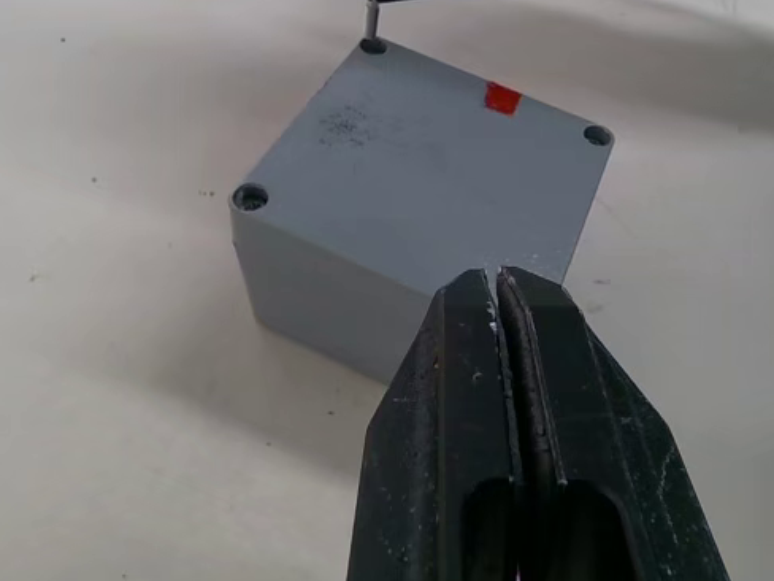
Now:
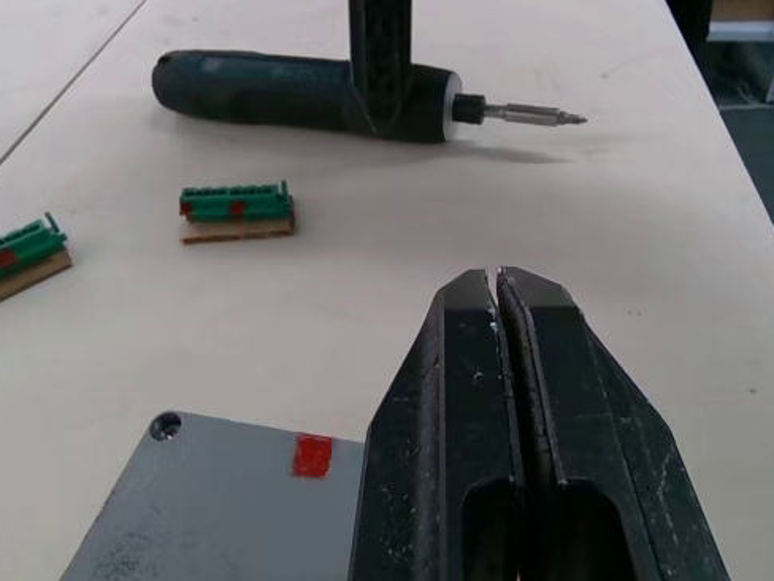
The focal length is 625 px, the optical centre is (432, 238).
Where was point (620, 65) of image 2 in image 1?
out of view
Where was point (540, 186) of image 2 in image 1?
[675, 3]
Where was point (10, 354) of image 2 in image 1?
[171, 0]
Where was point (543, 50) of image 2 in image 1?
out of view
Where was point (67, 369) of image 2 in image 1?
[224, 26]
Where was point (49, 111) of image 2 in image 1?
out of view
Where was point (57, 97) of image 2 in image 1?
out of view
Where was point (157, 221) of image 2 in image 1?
out of view
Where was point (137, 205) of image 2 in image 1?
out of view
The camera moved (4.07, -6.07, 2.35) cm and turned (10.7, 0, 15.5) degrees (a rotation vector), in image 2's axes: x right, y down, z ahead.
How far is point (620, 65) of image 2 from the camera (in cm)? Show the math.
Same point in image 1: out of view, so can't triangulate
Depth by eye ≈ 38.4 cm
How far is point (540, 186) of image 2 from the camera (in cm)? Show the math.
Same point in image 1: (675, 3)
Lens distortion: small
Corrected for the turn = (675, 3) rotated by (-10.7, 0, -15.5) degrees = (609, 76)
Shift in y = 76 - 186 = -110 px
Pixels from centre = 76 - 238 = -162 px
Depth = (focal length × move down - pixels from centre × move ahead) / shift = (625 × (-6.07) - (-162) × 2.35) / (-110) = (-3793.75 - (-380.7)) / (-110) = -3413.05 / (-110) = 31.0 cm
